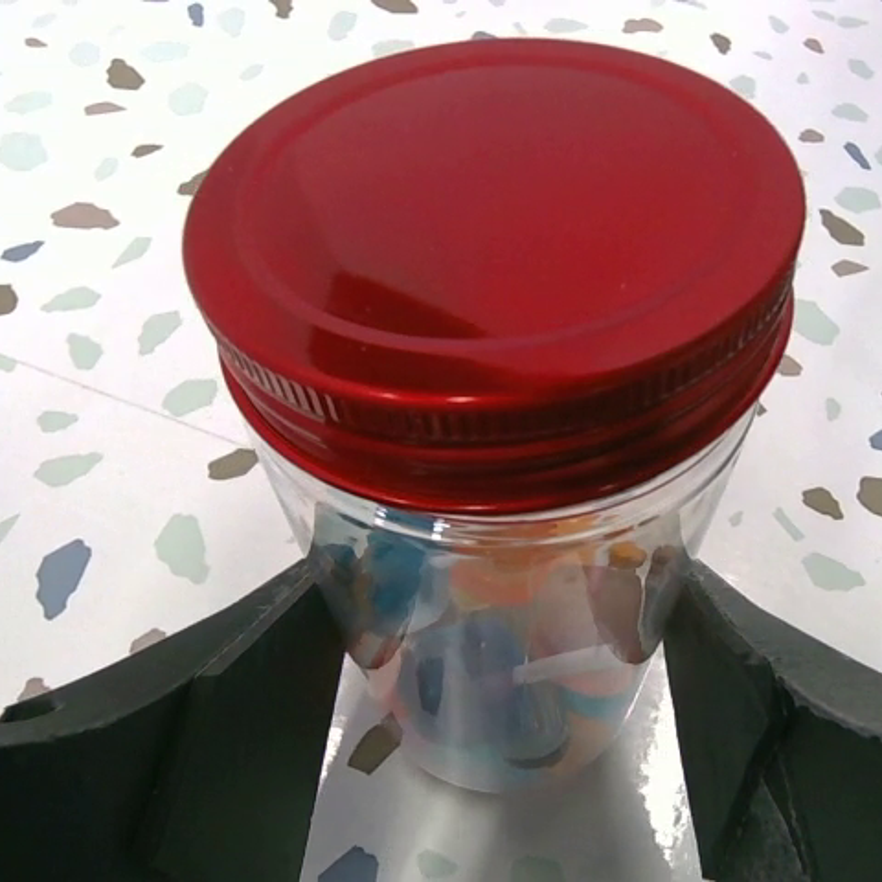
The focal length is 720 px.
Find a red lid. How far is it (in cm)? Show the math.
Pixel: (489, 267)
Opposite edges: (188, 276), (791, 276)
Size in pixels = 791 - 188 = 603 px
Actual size ~ 5.4 cm
Depth = focal length * actual size / size in pixels = 720 * 5.4 / 603 = 6.4 cm
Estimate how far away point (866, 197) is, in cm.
27.5
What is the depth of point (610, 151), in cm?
7.5
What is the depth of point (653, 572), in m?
0.089
